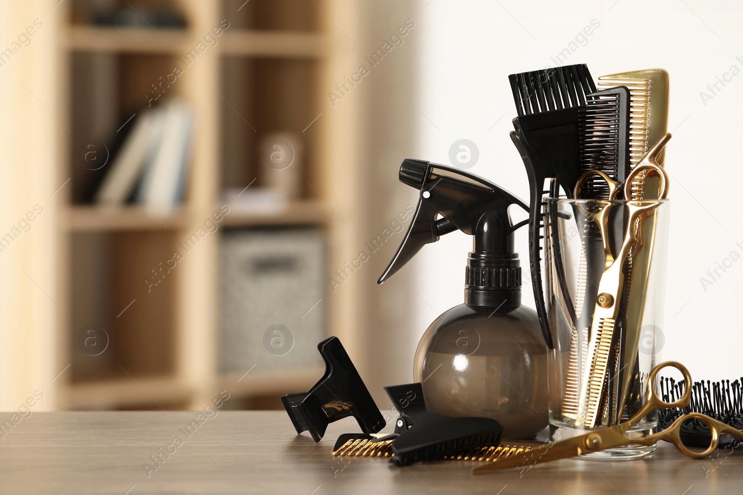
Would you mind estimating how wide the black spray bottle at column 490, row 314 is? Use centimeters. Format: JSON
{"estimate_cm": 8.2}

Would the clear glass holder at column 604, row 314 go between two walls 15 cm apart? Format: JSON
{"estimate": true}

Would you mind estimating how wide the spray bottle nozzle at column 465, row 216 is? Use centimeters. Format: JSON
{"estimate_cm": 9.2}

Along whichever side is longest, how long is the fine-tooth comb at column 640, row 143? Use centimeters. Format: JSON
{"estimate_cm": 19.2}

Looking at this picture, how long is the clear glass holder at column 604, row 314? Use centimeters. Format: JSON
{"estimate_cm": 14.2}

